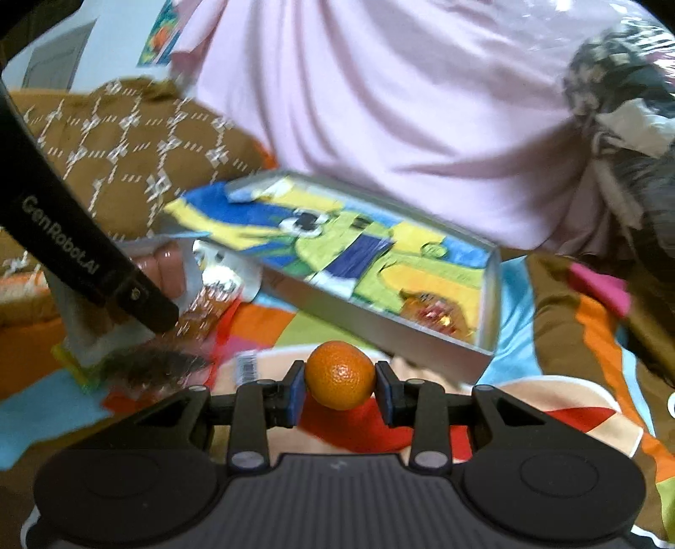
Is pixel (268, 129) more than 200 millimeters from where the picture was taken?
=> Yes.
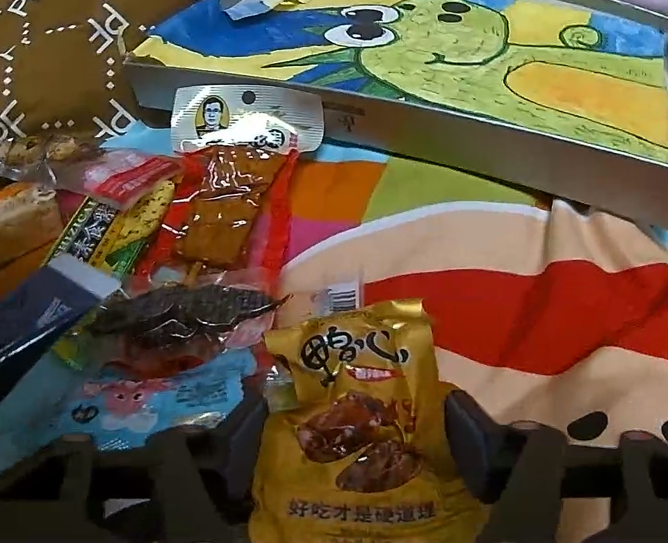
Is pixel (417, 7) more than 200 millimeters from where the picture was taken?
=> Yes.
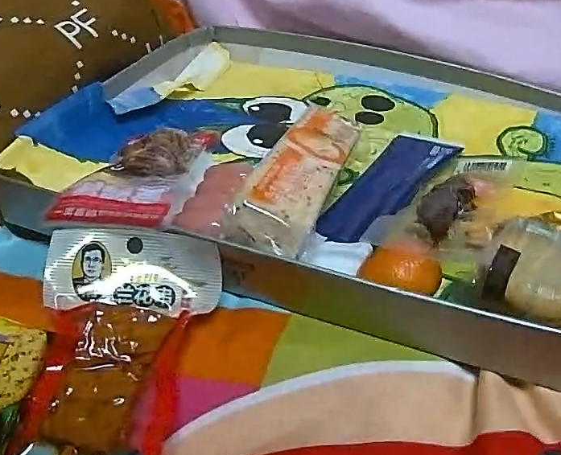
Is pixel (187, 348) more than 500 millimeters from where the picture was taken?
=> No.
